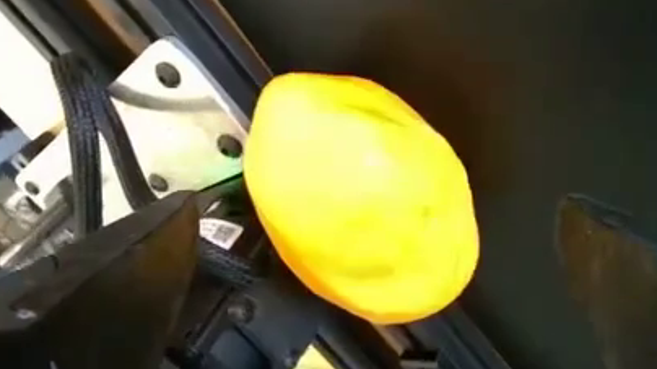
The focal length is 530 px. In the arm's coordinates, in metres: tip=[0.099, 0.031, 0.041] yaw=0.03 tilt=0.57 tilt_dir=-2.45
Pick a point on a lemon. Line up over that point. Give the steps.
Lemon: pixel (356, 174)
Where the gripper would land: (385, 174)
Gap right in the picture ≈ -0.006 m
Gap up in the picture ≈ -0.002 m
Picture right, in the arm's axes = (cos(yaw), sin(yaw)) = (cos(0.03), sin(0.03)) = (1.000, 0.030)
Picture up, in the arm's axes = (-sin(yaw), cos(yaw)) = (-0.030, 1.000)
Move = gap right × picture right + gap up × picture up = -0.006 × (1.000, 0.030) + (-0.002) × (-0.030, 1.000) = (-0.006, -0.002) m
New position = tip + move = (0.099, 0.031) + (-0.006, -0.002) = (0.093, 0.029) m
Length of the move = √((-0.006)² + (-0.002)²) = 0.006 m
Lined up before moving (within 0.02 m)? 0.006 < 0.02, so yes
